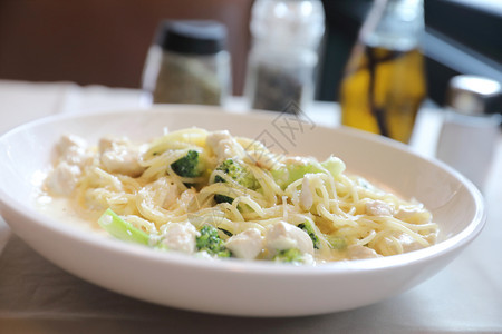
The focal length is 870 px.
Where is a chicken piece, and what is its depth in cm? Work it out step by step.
Position in the image: (288, 238)
Edge pixels: (266, 234), (312, 244)
Apparent size = √((312 − 266)² + (244 − 234)²) = 47 px
Real size ≈ 1.9 cm
Depth = focal length × real size / apparent size = 870 × 1.9 / 47 = 35.2 cm
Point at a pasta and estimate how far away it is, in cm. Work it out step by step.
Position in the image: (234, 198)
Edge pixels: (50, 172), (435, 232)
Apparent size = √((435 − 50)² + (232 − 172)²) = 390 px
Real size ≈ 18.3 cm
Depth = focal length × real size / apparent size = 870 × 18.3 / 390 = 40.8 cm
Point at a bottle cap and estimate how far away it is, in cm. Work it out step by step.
Position in the image: (192, 37)
Edge pixels: (156, 36), (225, 38)
Apparent size = √((225 − 156)² + (38 − 36)²) = 69 px
Real size ≈ 5.1 cm
Depth = focal length × real size / apparent size = 870 × 5.1 / 69 = 64.3 cm
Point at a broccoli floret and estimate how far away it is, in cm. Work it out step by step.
Position in the image: (306, 168)
Edge pixels: (272, 176), (343, 163)
Apparent size = √((343 − 272)² + (176 − 163)²) = 72 px
Real size ≈ 3.4 cm
Depth = focal length × real size / apparent size = 870 × 3.4 / 72 = 41.1 cm
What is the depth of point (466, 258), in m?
0.457
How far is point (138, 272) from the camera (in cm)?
31.7
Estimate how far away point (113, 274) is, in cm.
32.3
